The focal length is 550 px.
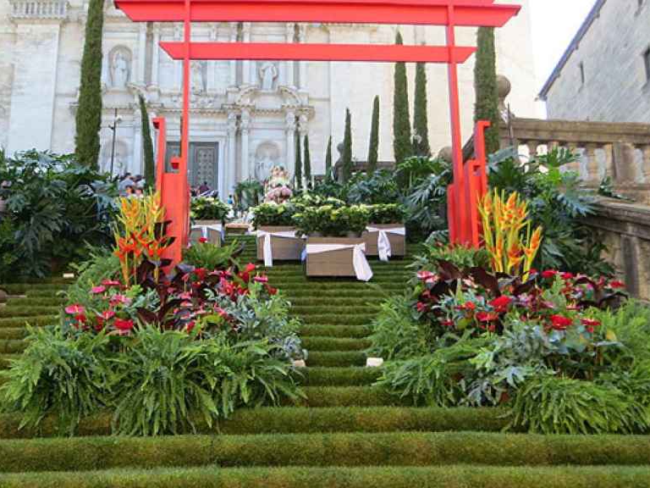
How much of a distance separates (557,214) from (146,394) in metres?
5.29

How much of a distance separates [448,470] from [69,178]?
21.8 feet

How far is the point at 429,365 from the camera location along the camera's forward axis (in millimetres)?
3923

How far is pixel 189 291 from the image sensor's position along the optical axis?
4654 millimetres

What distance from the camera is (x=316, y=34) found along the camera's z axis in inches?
1018

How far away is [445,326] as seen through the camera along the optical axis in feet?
14.5

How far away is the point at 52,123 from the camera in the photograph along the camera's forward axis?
2366cm

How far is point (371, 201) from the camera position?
11.6m

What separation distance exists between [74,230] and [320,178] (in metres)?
12.5

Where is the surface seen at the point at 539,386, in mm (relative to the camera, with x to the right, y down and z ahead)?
(1363, 909, 3589)

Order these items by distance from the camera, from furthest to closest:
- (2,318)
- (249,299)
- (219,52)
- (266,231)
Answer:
(266,231)
(219,52)
(2,318)
(249,299)

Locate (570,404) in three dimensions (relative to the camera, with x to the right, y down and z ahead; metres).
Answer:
(1.52, 0.99, 3.50)

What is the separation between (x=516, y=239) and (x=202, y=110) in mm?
21063

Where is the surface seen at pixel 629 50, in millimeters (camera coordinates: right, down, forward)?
(9365, -5968, 17536)

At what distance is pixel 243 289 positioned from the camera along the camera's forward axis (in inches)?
191

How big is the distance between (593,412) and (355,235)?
4779 millimetres

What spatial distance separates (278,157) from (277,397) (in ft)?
70.1

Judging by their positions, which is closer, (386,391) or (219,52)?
(386,391)

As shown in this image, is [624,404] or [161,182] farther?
[161,182]

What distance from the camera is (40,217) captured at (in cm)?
704

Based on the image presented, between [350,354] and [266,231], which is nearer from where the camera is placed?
[350,354]

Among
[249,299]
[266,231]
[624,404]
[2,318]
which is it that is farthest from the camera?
[266,231]

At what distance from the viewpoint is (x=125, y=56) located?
80.6ft
